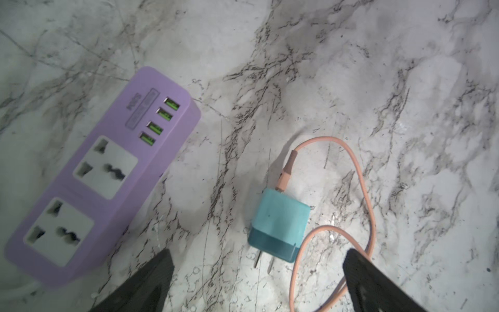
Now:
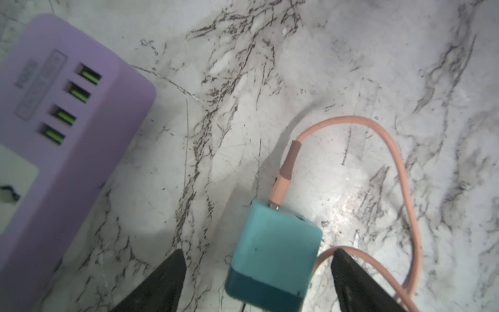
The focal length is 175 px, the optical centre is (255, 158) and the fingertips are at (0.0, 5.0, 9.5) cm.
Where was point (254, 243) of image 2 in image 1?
[268, 212]
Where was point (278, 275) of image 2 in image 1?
[282, 233]
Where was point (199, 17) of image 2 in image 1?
[232, 67]
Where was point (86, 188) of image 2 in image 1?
[155, 175]
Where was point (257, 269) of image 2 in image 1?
[269, 228]
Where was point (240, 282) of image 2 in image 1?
[258, 236]
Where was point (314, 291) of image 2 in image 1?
[304, 255]
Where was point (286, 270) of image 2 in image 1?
[287, 230]
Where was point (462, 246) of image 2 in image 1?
[403, 226]
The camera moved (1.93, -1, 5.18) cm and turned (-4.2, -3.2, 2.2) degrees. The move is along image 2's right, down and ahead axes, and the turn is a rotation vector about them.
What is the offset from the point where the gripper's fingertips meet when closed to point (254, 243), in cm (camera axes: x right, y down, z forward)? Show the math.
Match in image 1: (268, 212)
Lens distortion: small
Without the rotation = (268, 212) rotated by (4.2, 3.2, -2.2) degrees = (279, 198)
Disparity in y = 198 − 243 = -45 px
Pixels from centre = 198 − 158 = 40 px
Depth = (focal length × move down − pixels from centre × move ahead) ÷ disparity = (175 × (-1) − 40 × 5.18) ÷ (-45) = (-175 − 207.2) ÷ (-45) = -382.2 ÷ (-45) = 8.5 cm
Right of the camera ≈ 0.0 cm
Down from the camera ≈ 3.9 cm
Offset = (right, down, depth) − fingertips = (0.0, 3.9, 8.5) − (0.0, 5.0, 9.5) = (0.0, -1.1, -1.0) cm
Between the fingers? maybe
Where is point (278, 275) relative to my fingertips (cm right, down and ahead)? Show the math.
Match in image 1: (282, 233)
Lens distortion: small
Without the rotation = (282, 233) rotated by (4.2, 3.2, -2.2) degrees = (294, 218)
Disparity in y = 218 − 275 = -57 px
Pixels from centre = 218 − 158 = 60 px
Depth = (focal length × move down − pixels from centre × move ahead) ÷ disparity = (175 × (-1) − 60 × 5.18) ÷ (-57) = (-175 − 310.8) ÷ (-57) = -485.8 ÷ (-57) = 8.5 cm
Right of the camera ≈ 1.1 cm
Down from the camera ≈ 5.4 cm
Offset = (right, down, depth) − fingertips = (1.1, 5.4, 8.5) − (0.0, 5.0, 9.5) = (1.1, 0.4, -1.0) cm
Between the fingers? yes
